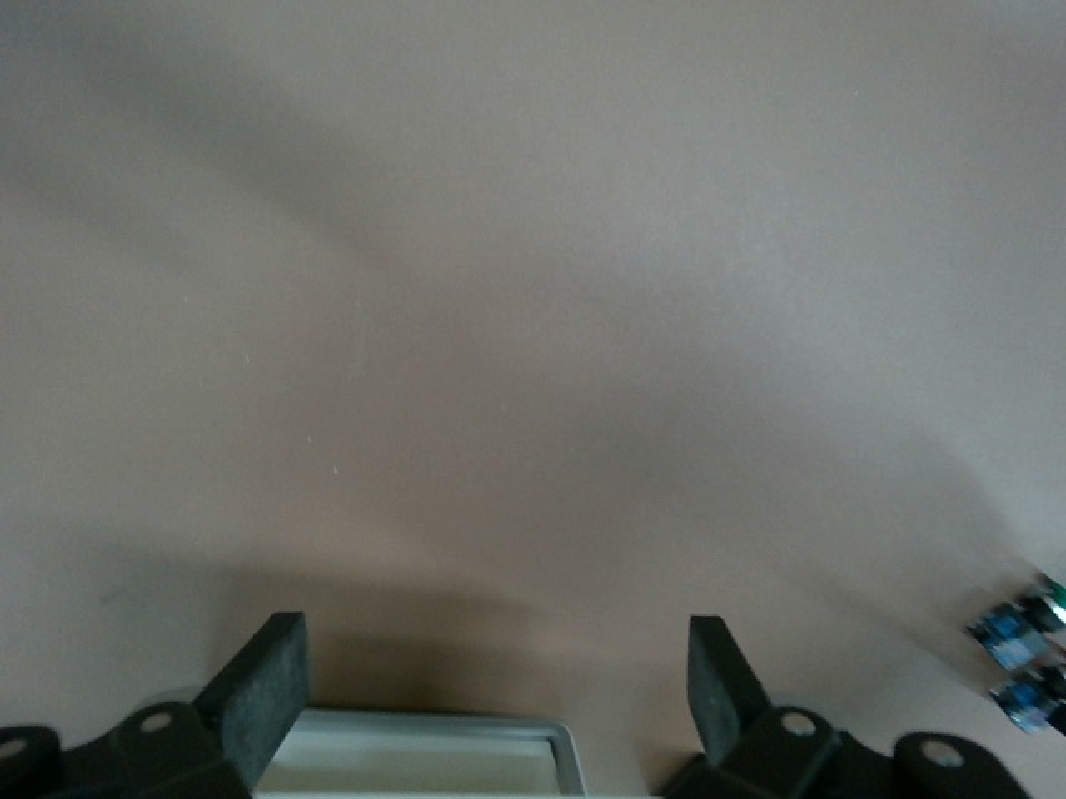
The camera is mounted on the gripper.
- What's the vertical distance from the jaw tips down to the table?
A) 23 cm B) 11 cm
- A)
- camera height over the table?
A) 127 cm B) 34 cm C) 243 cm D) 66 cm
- B)
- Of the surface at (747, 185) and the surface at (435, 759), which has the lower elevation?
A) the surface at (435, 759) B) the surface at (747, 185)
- B)
